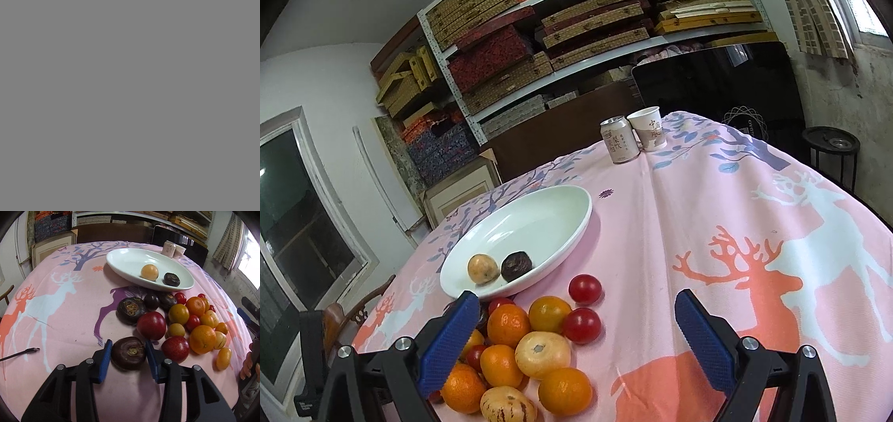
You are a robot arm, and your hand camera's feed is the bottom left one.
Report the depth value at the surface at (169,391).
Around 4.5 cm.
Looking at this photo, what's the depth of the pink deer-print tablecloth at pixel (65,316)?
Around 13.9 cm.
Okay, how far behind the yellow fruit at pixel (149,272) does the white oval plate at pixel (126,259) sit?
Around 8.7 cm.
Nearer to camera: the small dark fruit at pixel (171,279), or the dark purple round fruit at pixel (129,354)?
The dark purple round fruit.
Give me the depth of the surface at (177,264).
Around 28.8 cm.
